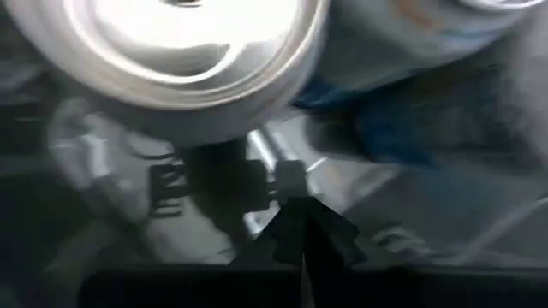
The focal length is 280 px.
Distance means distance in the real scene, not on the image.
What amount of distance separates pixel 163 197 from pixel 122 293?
14.0 cm

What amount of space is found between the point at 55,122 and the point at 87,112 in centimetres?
1.8

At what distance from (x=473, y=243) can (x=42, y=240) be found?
0.258m

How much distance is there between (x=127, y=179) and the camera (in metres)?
0.161

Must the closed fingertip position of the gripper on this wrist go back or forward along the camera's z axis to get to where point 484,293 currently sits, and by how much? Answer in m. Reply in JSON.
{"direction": "back", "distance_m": 0.074}

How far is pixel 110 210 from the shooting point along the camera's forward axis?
15.9 centimetres

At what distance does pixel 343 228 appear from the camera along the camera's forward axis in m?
0.075

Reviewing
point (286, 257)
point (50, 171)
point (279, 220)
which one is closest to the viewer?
point (286, 257)

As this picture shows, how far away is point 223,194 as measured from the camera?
6.90 inches

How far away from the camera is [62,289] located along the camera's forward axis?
0.505 feet

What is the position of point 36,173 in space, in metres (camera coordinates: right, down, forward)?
(-0.131, 0.010, 0.151)

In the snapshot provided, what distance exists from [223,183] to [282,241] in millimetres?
113

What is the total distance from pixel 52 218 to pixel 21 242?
0.063ft

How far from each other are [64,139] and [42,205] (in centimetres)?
3.8

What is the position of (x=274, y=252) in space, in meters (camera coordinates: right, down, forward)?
(0.000, 0.022, 0.061)

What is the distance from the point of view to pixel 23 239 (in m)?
0.150

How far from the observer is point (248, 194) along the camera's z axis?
0.178 meters

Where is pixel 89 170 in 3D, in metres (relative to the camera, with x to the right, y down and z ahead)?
(-0.104, 0.009, 0.156)

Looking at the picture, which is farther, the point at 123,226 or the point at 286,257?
the point at 123,226

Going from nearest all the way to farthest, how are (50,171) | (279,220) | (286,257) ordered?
(286,257) → (279,220) → (50,171)

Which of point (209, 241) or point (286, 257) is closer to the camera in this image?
point (286, 257)

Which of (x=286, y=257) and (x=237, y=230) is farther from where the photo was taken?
(x=237, y=230)

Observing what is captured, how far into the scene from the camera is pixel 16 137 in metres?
0.149

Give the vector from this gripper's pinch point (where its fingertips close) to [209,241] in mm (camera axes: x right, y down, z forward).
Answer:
(-51, 36, 64)

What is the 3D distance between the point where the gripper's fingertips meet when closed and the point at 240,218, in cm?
7.8

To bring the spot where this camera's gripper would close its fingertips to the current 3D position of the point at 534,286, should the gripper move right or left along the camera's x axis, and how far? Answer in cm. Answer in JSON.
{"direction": "right", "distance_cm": 2.2}

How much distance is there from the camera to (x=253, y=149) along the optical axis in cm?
17.6
